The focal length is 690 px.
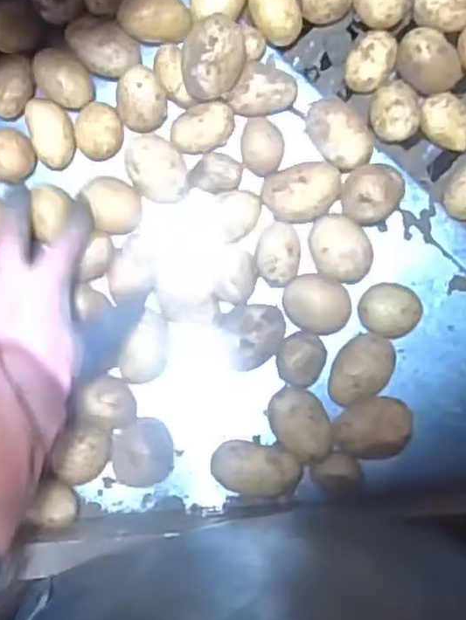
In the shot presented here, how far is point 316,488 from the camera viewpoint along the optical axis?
20.73 inches

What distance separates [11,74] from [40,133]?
5.0cm

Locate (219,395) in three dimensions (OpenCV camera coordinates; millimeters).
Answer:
(-11, 66, 549)

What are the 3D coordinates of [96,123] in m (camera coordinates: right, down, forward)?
(-0.105, -0.143, 0.514)

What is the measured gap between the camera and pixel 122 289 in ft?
1.65

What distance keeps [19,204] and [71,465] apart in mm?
193

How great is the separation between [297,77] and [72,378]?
0.30 meters

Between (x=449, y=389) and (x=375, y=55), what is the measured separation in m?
0.26

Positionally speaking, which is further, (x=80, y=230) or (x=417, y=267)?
(x=417, y=267)

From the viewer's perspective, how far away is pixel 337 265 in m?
0.52

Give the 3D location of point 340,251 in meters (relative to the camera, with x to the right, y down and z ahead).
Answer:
(0.079, -0.044, 0.515)

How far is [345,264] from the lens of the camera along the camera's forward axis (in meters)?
0.52

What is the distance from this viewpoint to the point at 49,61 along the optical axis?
19.90 inches

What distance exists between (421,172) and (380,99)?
7.0 centimetres

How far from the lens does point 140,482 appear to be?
0.52m

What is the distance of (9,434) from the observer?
376 millimetres

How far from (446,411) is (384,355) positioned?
62mm

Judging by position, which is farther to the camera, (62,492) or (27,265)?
(62,492)

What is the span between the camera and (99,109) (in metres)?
0.52

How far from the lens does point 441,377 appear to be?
545 mm

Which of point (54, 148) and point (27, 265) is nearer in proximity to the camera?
point (27, 265)
